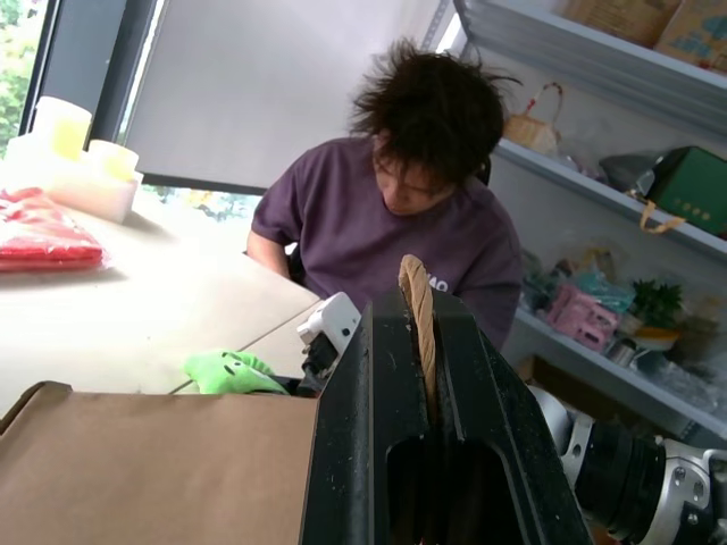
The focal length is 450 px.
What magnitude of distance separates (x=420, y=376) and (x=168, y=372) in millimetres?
377

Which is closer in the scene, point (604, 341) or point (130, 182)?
point (130, 182)

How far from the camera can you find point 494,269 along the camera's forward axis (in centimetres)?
87.7

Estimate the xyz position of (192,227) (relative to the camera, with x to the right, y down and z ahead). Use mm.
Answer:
(-278, -75, 726)

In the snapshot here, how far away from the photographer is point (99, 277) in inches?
18.54

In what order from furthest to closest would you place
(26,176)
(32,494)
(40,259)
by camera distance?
(26,176) > (40,259) > (32,494)

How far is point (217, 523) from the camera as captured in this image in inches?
9.30

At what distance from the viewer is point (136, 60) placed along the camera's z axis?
0.853m

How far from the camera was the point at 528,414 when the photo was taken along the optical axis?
6.3 centimetres

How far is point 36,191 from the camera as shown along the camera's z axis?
1.754 ft

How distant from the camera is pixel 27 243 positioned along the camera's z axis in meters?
0.421

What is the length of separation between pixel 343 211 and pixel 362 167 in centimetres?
9.7

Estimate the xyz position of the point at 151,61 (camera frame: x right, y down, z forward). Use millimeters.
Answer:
(-419, -419, 875)

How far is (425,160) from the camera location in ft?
2.264

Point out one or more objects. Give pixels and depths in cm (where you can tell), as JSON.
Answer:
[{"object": "twisted cord handle", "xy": [417, 312]}, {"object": "green toy", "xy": [227, 372], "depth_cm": 35.5}]

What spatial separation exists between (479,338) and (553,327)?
149.7cm

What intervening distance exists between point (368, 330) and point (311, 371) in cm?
25.6

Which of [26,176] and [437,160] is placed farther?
[437,160]
